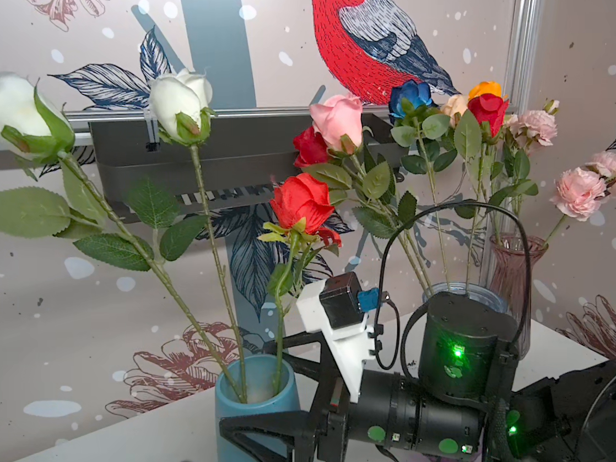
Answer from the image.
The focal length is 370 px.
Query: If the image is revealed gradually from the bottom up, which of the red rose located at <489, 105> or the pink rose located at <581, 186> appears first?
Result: The pink rose
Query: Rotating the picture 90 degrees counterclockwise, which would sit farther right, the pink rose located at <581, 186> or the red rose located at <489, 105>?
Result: The pink rose
